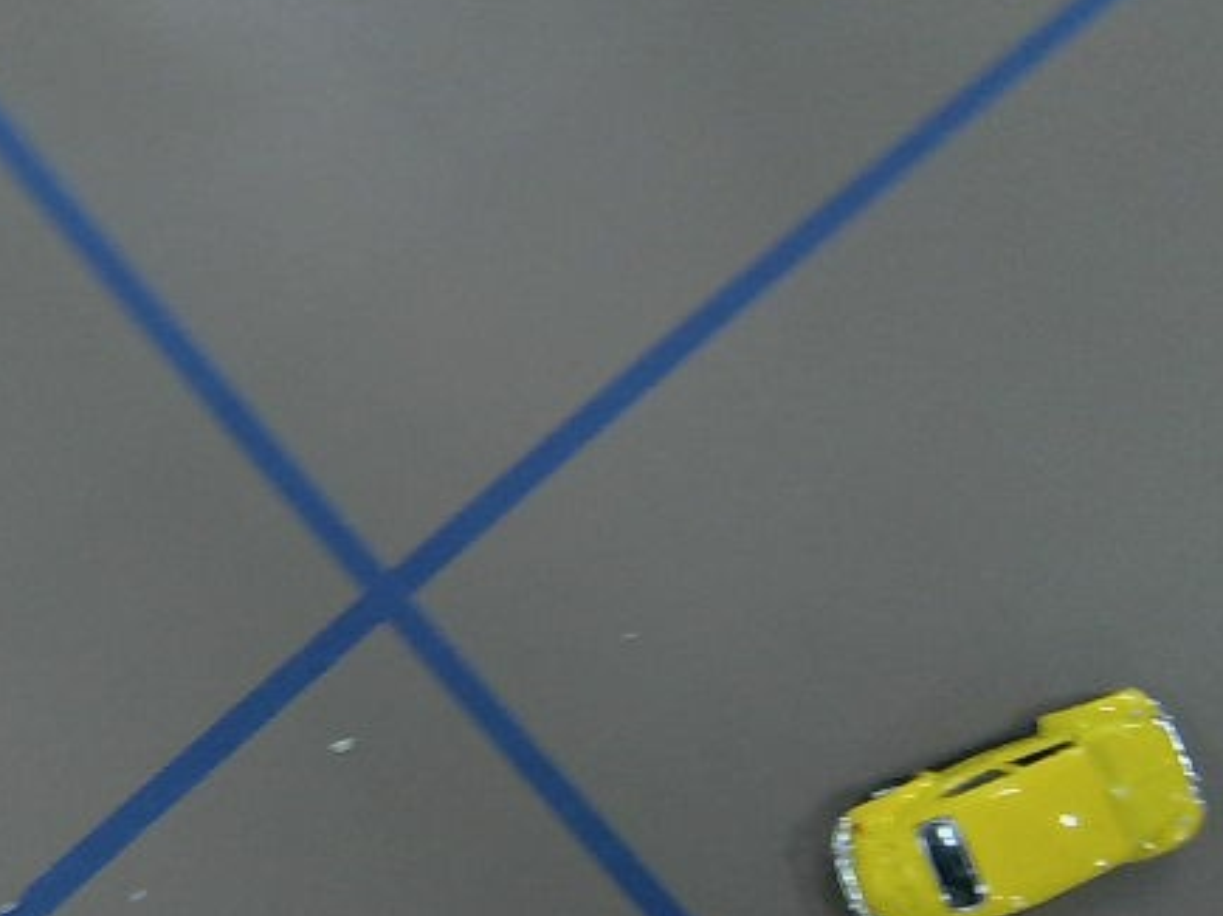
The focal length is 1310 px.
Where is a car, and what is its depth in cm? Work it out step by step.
Location: (959, 846)
Endpoints: (847, 898), (1184, 749)
Span in pixels = sqrt((1184 - 847)^2 + (898 - 749)^2) = 368 px
Physical span: about 11.4 cm
Distance from the camera = focal length * physical span / span in pixels = 1310 * 11.4 / 368 = 40.6 cm
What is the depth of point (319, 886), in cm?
38.4
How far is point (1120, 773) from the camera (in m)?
0.394
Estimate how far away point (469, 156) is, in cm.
41.8
